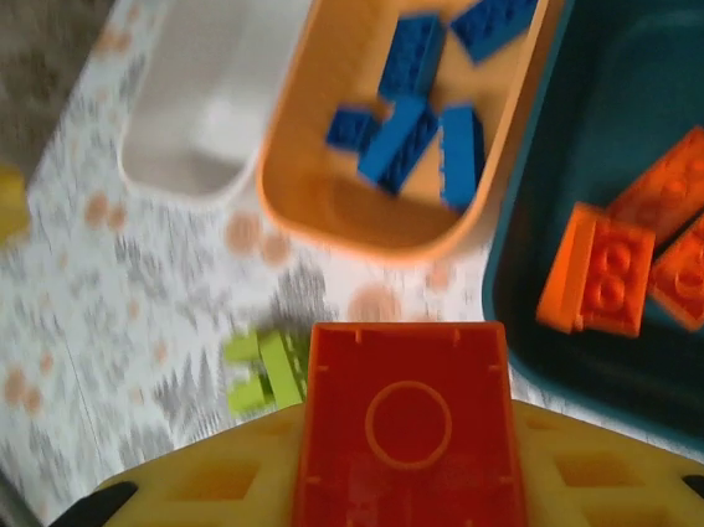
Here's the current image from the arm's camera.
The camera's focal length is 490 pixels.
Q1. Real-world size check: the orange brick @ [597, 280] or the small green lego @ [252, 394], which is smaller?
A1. The small green lego

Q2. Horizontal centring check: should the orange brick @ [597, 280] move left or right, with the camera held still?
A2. Left

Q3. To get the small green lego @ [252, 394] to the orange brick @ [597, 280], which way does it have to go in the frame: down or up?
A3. Up

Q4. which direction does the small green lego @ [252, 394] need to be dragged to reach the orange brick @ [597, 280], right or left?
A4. Right

